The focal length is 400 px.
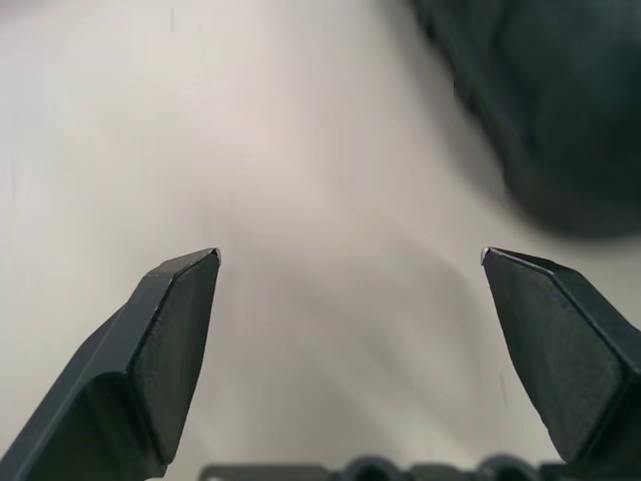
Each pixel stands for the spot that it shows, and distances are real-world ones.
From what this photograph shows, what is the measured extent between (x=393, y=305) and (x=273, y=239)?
0.045m

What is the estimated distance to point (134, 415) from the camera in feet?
0.200

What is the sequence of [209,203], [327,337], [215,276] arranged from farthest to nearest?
[209,203], [327,337], [215,276]

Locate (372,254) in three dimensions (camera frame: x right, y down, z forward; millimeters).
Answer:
(17, 4, 132)

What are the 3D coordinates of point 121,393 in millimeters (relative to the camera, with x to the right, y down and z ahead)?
(-29, 23, 58)

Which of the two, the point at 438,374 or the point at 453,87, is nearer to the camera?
the point at 438,374

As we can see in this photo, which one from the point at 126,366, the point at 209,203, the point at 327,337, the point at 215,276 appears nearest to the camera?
the point at 126,366

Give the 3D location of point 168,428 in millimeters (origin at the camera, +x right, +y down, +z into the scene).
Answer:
(-26, 32, 68)

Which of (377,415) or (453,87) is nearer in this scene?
(377,415)

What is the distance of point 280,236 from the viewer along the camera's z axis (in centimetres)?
13.6

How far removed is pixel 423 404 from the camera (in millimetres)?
108

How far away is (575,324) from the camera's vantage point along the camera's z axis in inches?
2.63

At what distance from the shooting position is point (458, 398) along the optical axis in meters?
0.106

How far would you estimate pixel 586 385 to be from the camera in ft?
0.211

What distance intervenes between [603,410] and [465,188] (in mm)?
93

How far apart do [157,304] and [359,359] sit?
66 millimetres

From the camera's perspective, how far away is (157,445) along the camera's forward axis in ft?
0.217

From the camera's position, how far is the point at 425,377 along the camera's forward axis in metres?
0.111

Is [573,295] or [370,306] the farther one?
[370,306]

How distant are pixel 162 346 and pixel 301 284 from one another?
6.3 centimetres

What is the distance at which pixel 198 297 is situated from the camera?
0.084m

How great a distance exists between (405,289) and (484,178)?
0.173ft

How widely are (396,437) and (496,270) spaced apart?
5.1 cm
